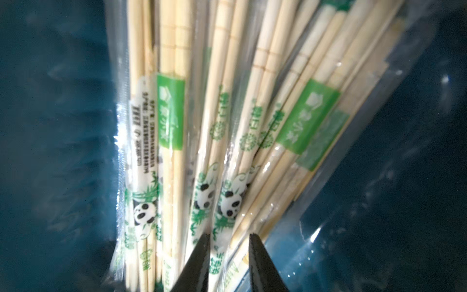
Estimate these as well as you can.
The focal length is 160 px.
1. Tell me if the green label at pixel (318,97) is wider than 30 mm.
No.
